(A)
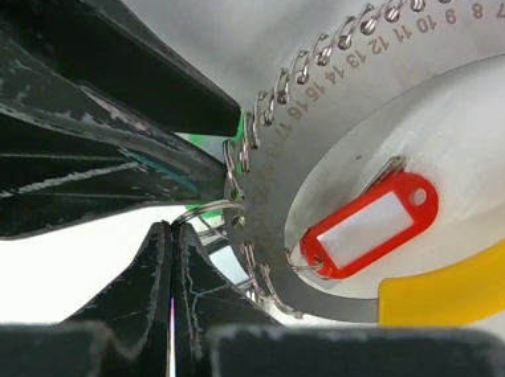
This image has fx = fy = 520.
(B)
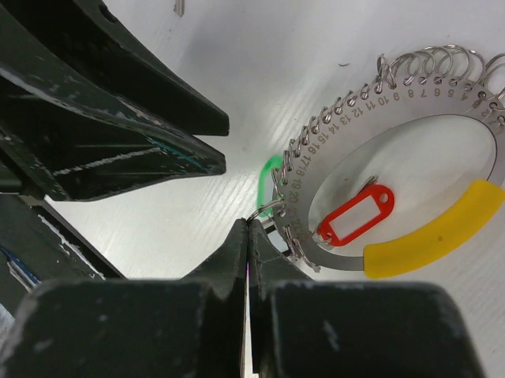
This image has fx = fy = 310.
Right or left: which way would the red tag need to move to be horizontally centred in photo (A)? left
